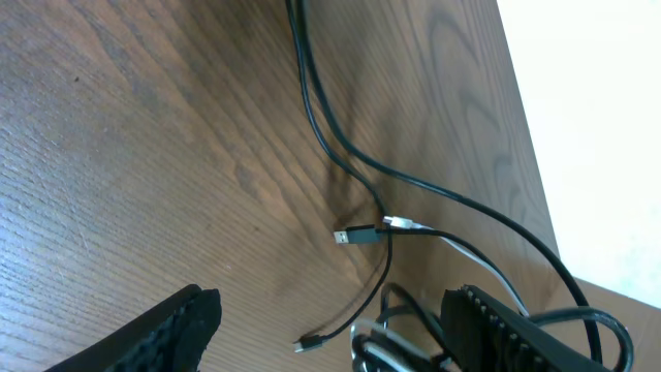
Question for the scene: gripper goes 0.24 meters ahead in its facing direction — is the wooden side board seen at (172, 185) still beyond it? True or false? false
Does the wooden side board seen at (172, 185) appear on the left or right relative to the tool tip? Left, that's it.
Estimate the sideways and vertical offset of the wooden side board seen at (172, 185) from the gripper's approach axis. Go 0.104 meters to the left and 0.024 meters down.
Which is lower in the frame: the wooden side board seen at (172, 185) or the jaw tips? The jaw tips are lower in the frame.
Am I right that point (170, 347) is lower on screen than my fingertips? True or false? True.
